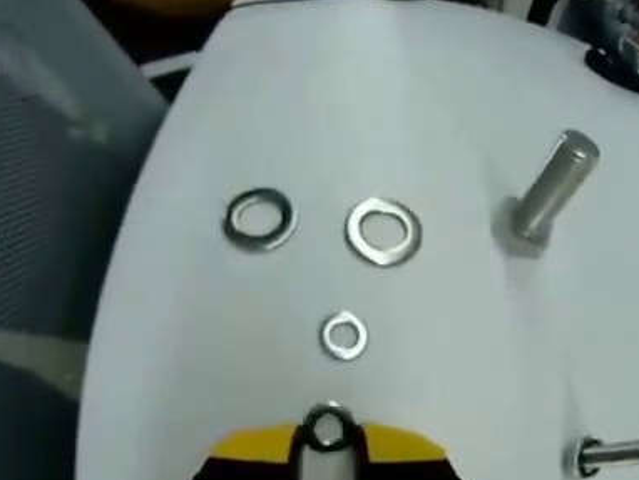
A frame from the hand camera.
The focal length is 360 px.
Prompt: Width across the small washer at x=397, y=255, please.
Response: 3.5 cm

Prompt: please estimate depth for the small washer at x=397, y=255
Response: 15.7 cm

